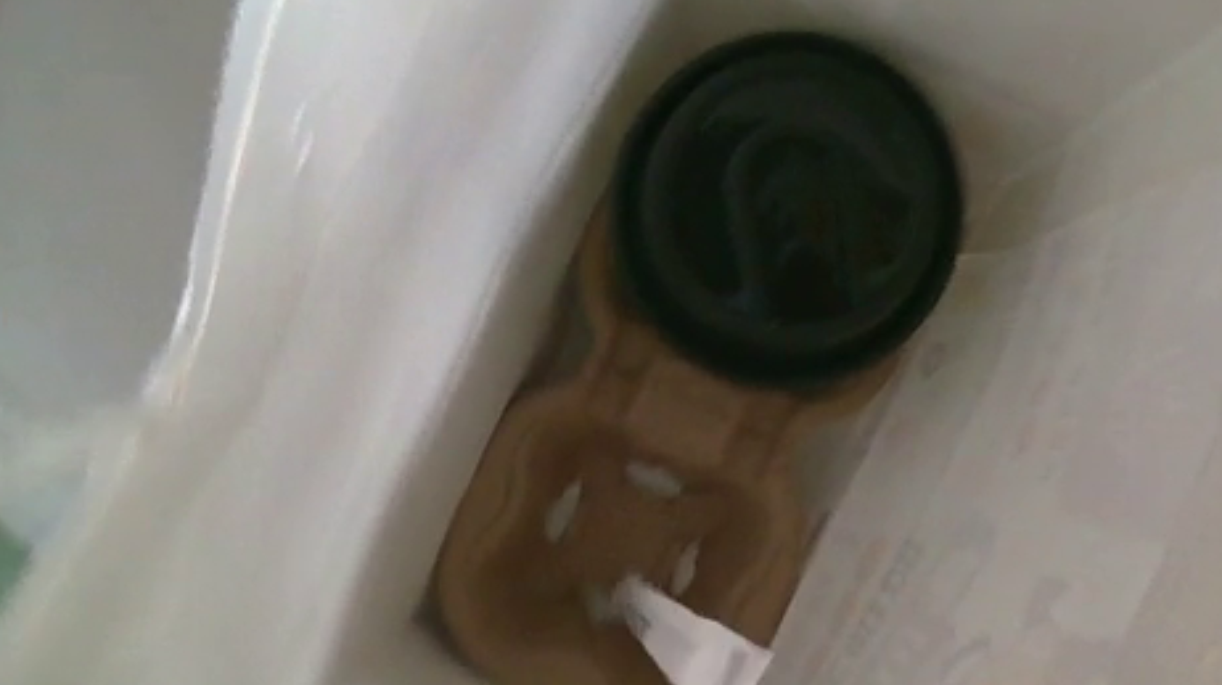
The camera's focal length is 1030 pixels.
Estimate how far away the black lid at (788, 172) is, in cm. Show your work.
Real span: about 8.6 cm
Endpoints: (788, 33), (788, 384)
Apparent span = 384 - 33 = 351 px
Depth = focal length * real span / apparent span = 1030 * 8.6 / 351 = 25.2 cm
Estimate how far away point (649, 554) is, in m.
0.36
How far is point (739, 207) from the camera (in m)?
0.25
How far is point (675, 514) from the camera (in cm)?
36.1
